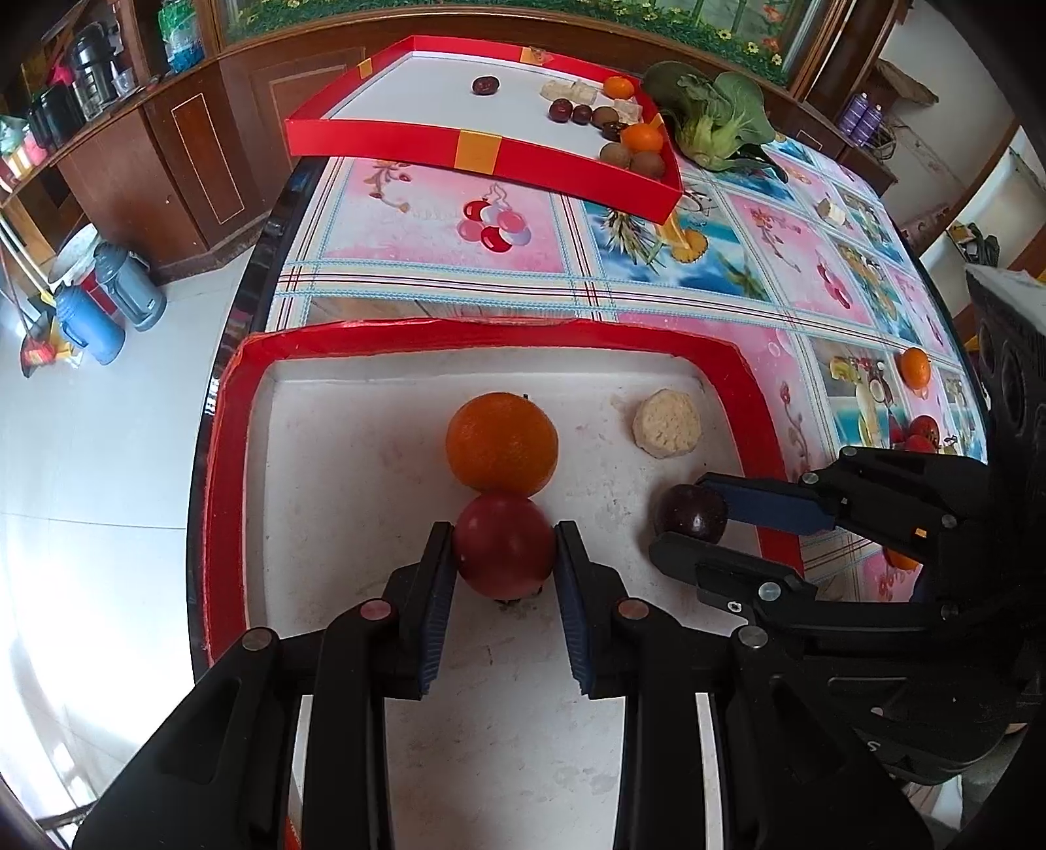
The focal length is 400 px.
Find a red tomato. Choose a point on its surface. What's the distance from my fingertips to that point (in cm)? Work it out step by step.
Where the fingertips would meet: pixel (502, 533), depth ≈ 13.1 cm
Red tomato: pixel (503, 538), depth ≈ 10.2 cm
Ahead = object depth - fingertip depth = 10.2 - 13.1 = -2.9 cm
Right of the fingertips ≈ 0.0 cm
Down from the fingertips ≈ -0.6 cm
Total distance = sqrt(ahead^2 + right^2 + down^2) = sqrt((-2.9)^2 + 0.0^2 + (-0.6)^2) = 3.0 cm
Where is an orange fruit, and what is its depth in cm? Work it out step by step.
Location: (503, 444)
Opposite edges: (446, 436), (558, 449)
Size in pixels = sqrt((558 - 446)^2 + (449 - 436)^2) = 113 px
Real size ≈ 3.4 cm
Depth = focal length * real size / size in pixels = 400 * 3.4 / 113 = 12.0 cm
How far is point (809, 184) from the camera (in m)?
0.327
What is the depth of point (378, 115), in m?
0.231
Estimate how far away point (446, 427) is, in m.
0.147
